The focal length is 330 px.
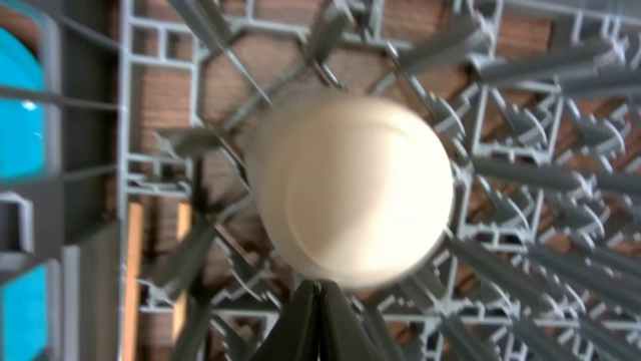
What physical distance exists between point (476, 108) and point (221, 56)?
15.3cm

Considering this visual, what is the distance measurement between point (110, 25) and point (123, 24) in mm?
13

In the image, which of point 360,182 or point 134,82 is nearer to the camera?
point 360,182

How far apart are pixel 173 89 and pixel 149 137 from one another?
3.2cm

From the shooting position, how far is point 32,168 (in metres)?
0.19

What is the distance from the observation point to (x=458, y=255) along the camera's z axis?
0.639 feet

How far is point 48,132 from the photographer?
12.8 centimetres

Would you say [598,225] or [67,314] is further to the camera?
[598,225]

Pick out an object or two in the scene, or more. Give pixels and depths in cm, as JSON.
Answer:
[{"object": "round white cup", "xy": [347, 186], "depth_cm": 8.8}]

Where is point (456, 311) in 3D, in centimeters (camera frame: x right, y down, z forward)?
(9.3, 8.9, 21.7)

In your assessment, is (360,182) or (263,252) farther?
(263,252)

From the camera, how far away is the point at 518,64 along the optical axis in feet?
0.51

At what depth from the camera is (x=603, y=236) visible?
0.23 metres

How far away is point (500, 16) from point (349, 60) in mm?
97

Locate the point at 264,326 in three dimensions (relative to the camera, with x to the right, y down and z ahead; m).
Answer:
(-0.034, 0.096, 0.211)

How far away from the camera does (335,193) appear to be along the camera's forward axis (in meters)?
0.09

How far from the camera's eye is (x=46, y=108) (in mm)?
126

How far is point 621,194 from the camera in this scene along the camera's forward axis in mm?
152
